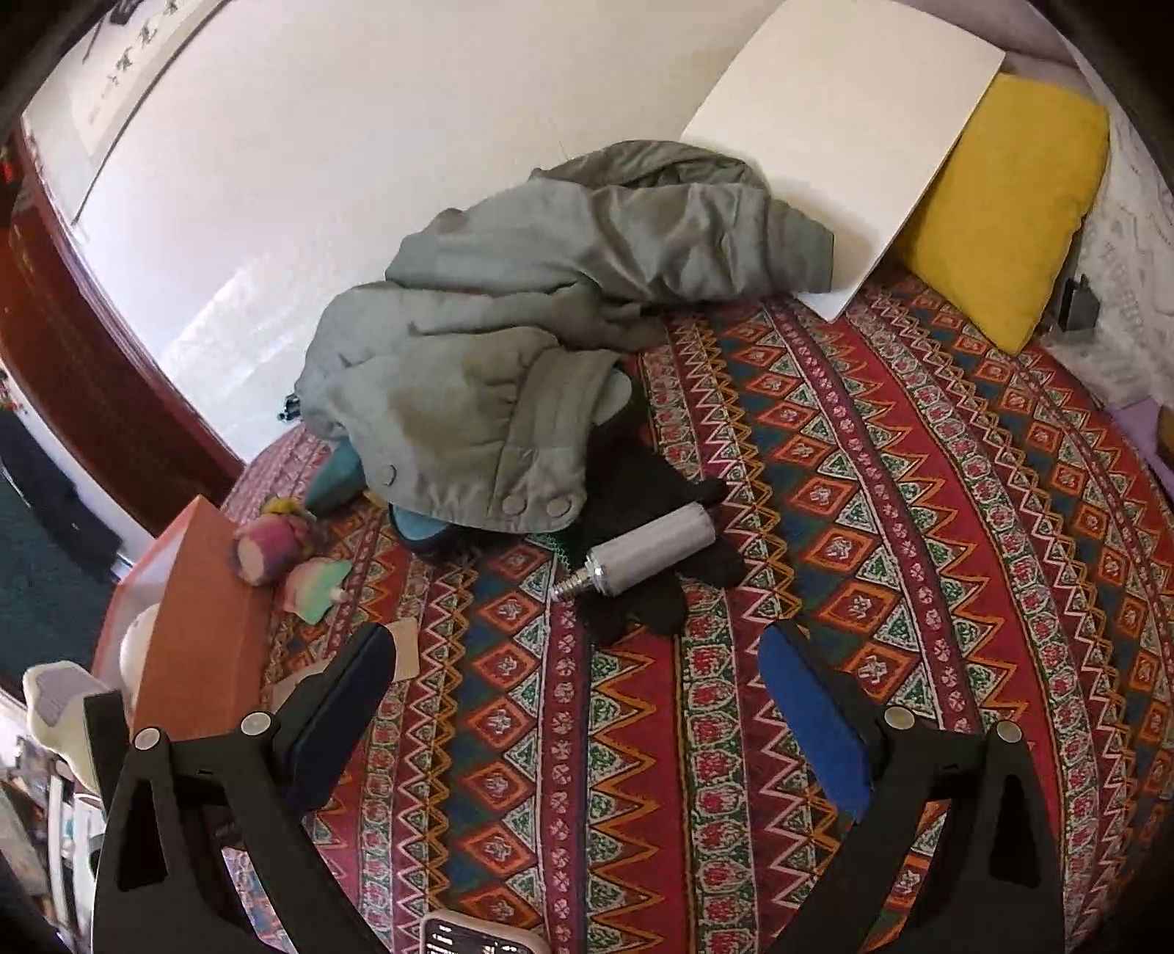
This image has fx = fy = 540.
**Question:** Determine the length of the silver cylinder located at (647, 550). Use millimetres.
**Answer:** It's 106 millimetres long.

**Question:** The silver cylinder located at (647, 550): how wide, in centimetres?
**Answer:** Approximately 2.9 centimetres.

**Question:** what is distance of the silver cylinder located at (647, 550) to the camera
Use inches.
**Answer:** 11.8 inches from the camera.

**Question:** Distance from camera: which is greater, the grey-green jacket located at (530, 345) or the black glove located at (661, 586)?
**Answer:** The grey-green jacket, it's more distant.

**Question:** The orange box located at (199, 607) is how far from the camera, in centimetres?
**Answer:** It's 37.6 centimetres away.

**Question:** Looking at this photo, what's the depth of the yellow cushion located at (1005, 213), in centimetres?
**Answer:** 30.3 centimetres or so.

